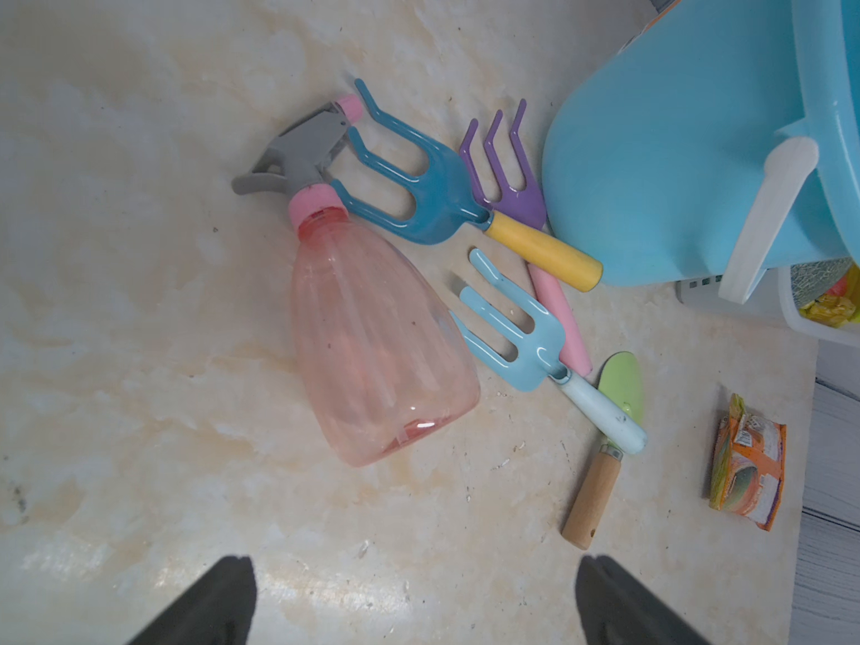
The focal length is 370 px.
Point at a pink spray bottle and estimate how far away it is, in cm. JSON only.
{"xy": [386, 363], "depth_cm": 16.5}
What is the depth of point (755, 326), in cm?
52.1
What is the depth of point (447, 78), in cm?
28.0
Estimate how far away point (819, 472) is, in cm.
61.8
